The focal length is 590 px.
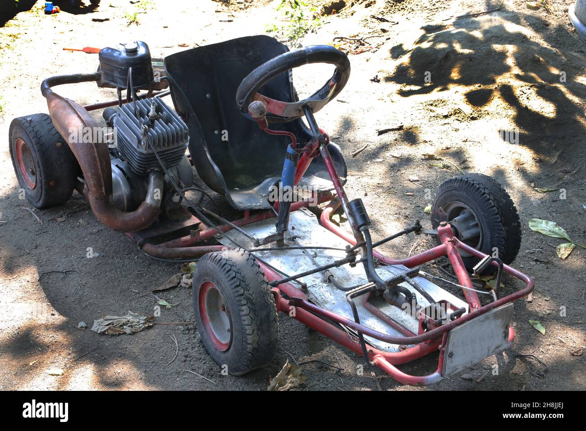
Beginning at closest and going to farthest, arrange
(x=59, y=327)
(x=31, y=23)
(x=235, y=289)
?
(x=235, y=289) < (x=59, y=327) < (x=31, y=23)

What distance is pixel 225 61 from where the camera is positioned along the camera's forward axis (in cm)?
441

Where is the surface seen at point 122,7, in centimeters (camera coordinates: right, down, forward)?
(-250, -305, 866)

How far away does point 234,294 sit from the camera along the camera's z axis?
280 centimetres

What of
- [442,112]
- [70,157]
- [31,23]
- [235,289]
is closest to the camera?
[235,289]

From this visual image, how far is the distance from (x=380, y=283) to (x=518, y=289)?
1.21m

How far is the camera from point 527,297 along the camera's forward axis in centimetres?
362

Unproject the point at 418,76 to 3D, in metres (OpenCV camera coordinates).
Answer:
(1.34, -1.47, 6.25)

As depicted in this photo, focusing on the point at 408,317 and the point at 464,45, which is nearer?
the point at 408,317

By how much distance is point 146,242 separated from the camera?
3824 millimetres

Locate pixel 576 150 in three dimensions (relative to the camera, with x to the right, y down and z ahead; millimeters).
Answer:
(2415, -550, 5008)

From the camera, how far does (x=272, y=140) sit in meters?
4.73

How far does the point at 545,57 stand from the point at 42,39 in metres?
5.94

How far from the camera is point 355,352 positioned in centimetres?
302

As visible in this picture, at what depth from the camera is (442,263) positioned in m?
3.97

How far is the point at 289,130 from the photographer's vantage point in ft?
14.5

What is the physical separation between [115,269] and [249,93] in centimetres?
157

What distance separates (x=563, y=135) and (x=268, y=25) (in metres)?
4.41

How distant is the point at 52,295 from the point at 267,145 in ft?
6.51

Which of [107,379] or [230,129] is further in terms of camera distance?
[230,129]

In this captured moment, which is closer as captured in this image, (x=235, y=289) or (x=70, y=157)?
(x=235, y=289)

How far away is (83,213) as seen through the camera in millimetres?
4484

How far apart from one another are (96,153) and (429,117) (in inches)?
133
